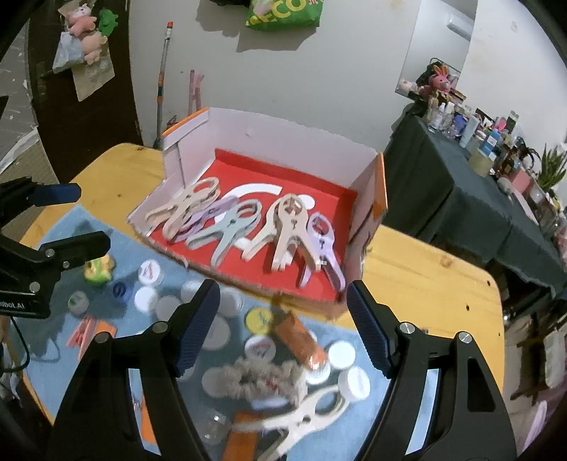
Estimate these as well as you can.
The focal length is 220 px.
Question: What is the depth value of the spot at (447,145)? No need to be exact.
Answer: I'd estimate 60 cm.

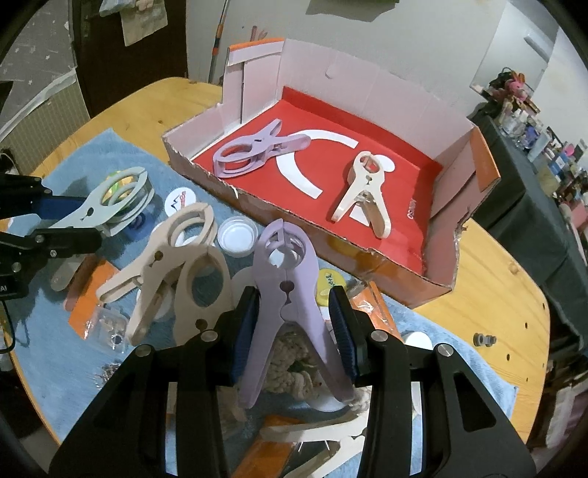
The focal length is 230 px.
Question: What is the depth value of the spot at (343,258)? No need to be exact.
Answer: I'd estimate 16 cm.

